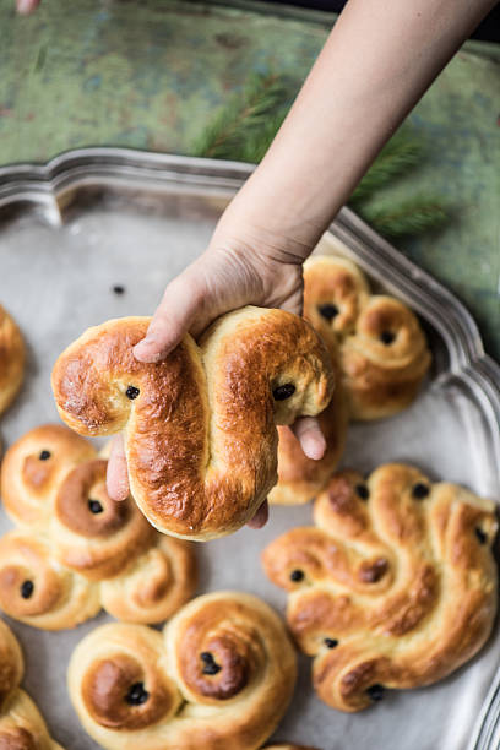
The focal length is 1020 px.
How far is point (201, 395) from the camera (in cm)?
43.3
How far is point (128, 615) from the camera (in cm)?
54.3
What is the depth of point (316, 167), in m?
0.48
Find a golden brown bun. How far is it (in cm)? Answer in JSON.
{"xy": [197, 411], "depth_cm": 42.9}
